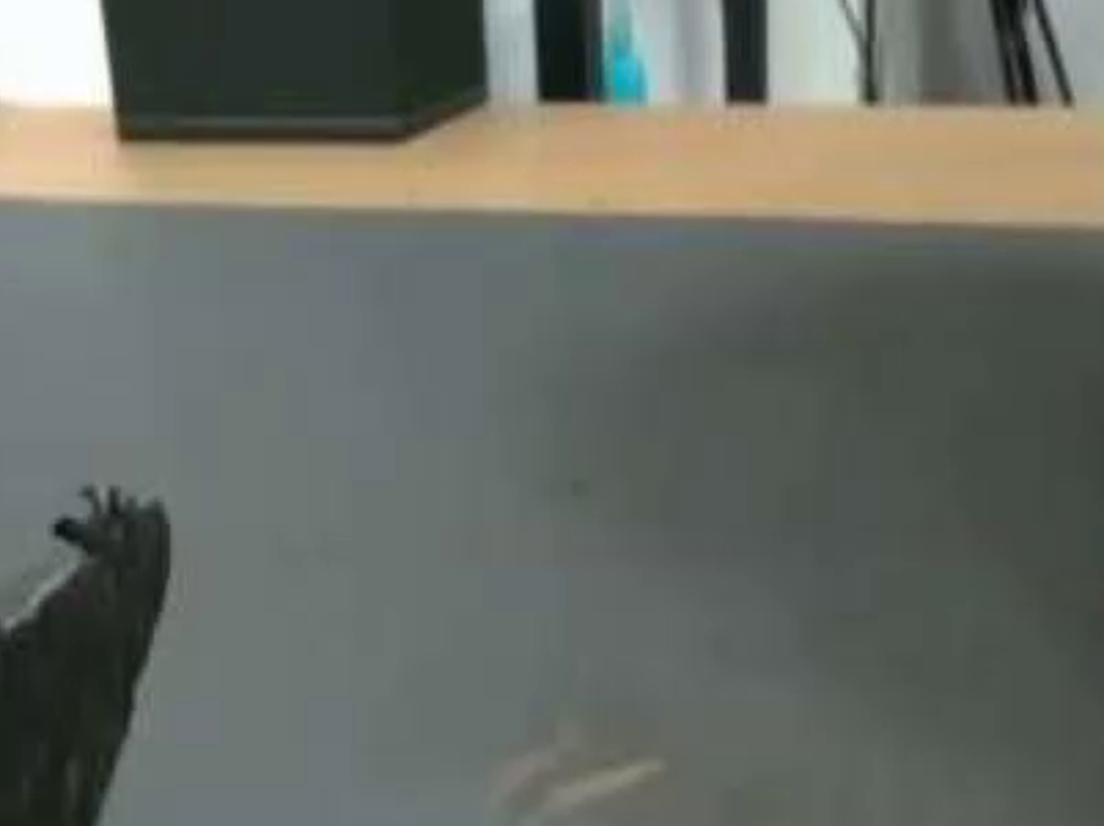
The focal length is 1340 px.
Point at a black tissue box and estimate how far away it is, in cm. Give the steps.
Position in the image: (300, 28)
Endpoints: (107, 42), (482, 14)
Apparent span = √((482 - 107)² + (42 - 14)²) = 376 px
Physical span ≈ 22.7 cm
Depth = focal length × physical span / apparent span = 1340 × 22.7 / 376 = 80.9 cm
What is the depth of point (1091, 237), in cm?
52.6
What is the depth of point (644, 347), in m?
0.45
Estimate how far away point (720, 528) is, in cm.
33.7
